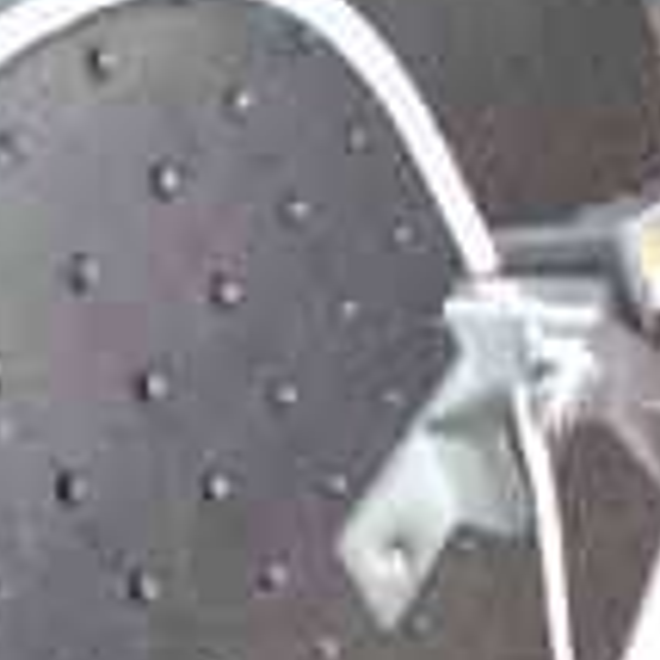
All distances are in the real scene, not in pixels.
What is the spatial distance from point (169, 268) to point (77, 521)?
1.84 inches

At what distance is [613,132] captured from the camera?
25.9 cm

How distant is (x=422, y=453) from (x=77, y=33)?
0.409ft

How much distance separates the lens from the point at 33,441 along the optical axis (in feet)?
0.41

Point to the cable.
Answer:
[367, 52]

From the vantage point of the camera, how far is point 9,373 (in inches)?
4.80

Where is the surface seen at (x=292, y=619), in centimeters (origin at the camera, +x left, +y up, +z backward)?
(1.0, -5.7, -16.4)

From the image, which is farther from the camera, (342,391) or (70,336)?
(342,391)

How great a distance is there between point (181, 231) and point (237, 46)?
0.04m

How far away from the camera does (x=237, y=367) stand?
0.15m

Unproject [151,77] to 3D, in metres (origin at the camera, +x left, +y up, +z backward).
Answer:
(0.040, 0.042, -0.138)

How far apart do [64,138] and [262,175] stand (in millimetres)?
49

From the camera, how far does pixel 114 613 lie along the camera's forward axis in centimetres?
13.5

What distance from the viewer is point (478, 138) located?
0.20 meters

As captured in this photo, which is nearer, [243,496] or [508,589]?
[243,496]

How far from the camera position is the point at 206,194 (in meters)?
0.15

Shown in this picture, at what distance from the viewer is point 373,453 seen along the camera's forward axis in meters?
0.18

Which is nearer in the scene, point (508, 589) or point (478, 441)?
point (478, 441)
